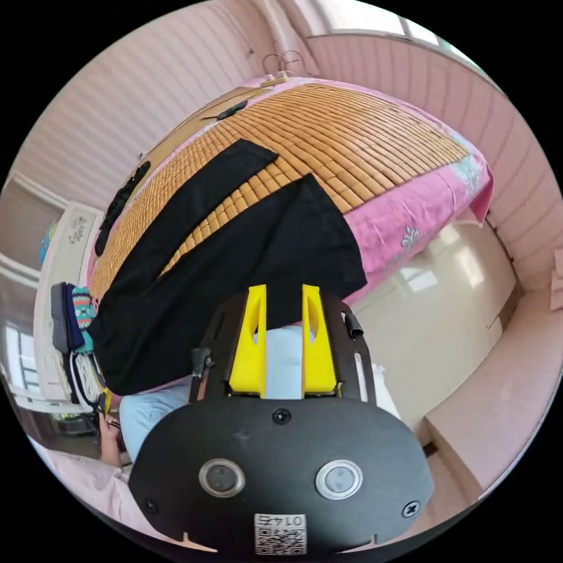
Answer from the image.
### Tell which is farther away: pixel (379,184) or pixel (184,279).
Pixel (184,279)

### Now determine: pixel (156,308) or pixel (192,200), which is farther from the camera?
Pixel (192,200)

### Depth of pixel (172,329) from the viewer? Use centimetres.
Roughly 32.7 cm

